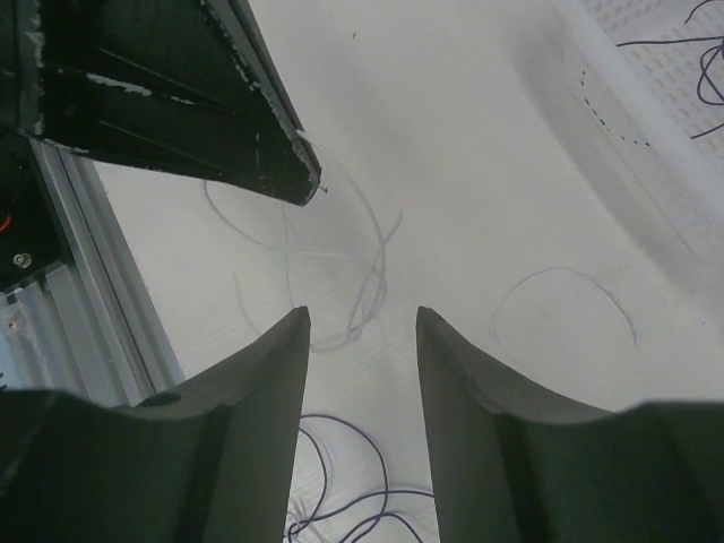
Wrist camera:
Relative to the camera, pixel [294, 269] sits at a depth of 0.359 m.
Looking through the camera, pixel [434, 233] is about 0.352 m away.
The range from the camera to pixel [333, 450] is 0.322 m.
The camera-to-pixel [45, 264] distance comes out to 0.379 m.
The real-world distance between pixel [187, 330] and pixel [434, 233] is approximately 0.215 m.
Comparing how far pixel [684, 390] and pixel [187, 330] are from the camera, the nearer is pixel [684, 390].
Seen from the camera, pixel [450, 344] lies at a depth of 0.114 m.
